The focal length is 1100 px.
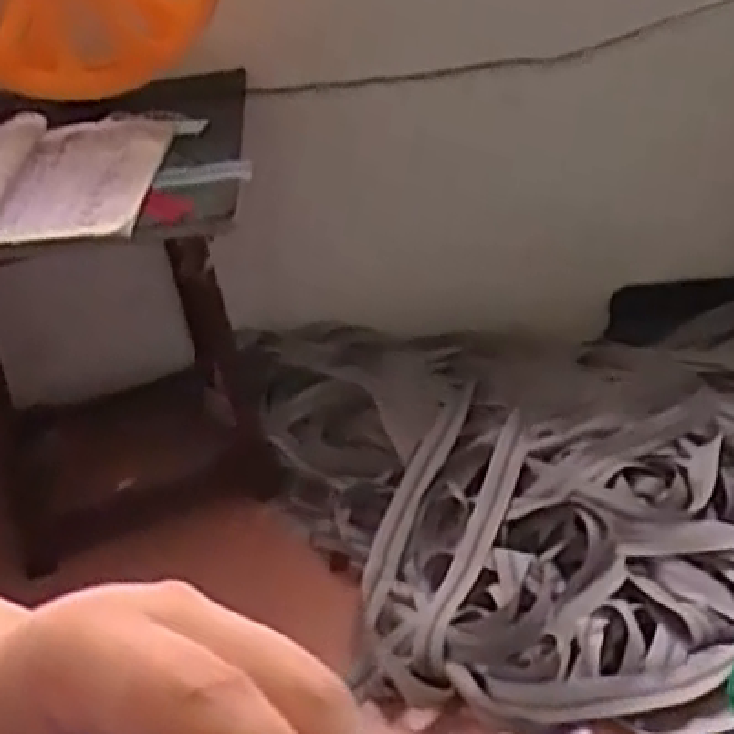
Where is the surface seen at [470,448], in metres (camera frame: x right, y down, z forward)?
(0.131, 0.101, 1.396)

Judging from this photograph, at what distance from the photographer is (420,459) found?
1.442m

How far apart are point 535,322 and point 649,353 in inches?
6.78

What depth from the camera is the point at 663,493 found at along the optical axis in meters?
1.320

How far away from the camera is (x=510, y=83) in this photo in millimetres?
1379

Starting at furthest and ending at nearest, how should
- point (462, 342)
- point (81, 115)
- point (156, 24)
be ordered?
1. point (462, 342)
2. point (81, 115)
3. point (156, 24)

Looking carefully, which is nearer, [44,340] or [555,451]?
[555,451]

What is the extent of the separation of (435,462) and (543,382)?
190 millimetres

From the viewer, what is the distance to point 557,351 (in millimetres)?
1596

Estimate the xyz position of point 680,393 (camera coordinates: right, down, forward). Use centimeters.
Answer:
(40.9, 3.4, 142.4)

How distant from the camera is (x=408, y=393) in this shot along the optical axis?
1491 millimetres

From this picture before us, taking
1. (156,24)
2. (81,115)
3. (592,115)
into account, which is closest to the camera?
(156,24)

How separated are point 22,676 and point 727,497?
1.195 meters

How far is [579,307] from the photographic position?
1.608 metres

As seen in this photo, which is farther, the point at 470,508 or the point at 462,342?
the point at 462,342

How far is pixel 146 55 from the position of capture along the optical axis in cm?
115.3

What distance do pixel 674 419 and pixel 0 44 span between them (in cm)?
91.0

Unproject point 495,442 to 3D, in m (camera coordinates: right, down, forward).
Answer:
(0.163, 0.094, 1.389)

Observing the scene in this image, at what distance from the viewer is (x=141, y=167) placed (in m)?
1.166

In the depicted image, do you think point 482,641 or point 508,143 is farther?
point 508,143

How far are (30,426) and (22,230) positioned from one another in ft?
1.547

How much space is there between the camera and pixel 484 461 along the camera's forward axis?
138.1cm

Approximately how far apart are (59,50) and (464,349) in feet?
2.249
